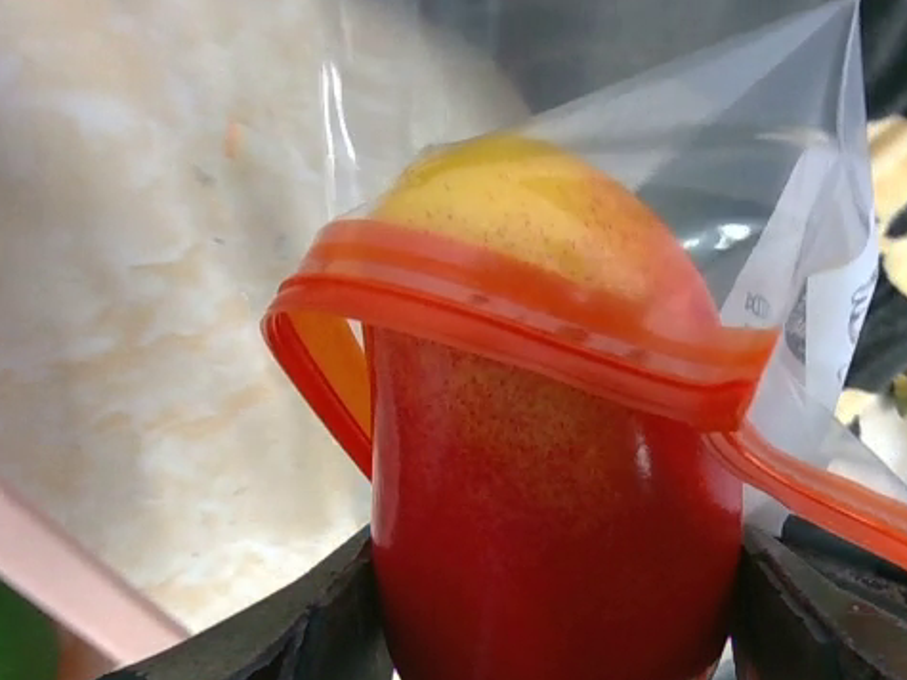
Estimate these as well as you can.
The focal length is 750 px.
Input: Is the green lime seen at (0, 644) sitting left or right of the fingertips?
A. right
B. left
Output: B
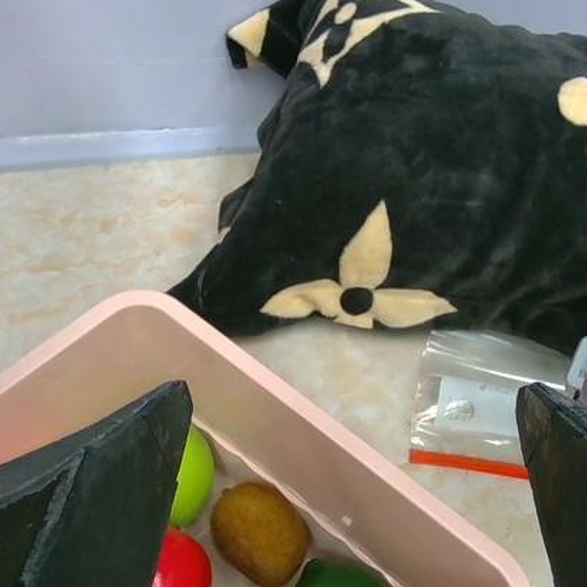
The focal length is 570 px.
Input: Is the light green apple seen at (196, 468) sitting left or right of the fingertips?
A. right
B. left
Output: B
